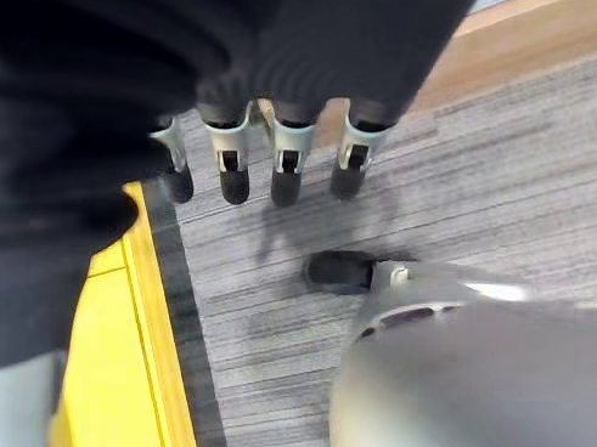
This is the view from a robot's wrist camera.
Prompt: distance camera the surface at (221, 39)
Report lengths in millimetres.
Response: 66

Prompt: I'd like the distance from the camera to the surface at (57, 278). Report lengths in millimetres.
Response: 72

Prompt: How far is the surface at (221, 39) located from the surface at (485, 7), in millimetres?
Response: 478

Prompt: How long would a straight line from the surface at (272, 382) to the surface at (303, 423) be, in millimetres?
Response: 86

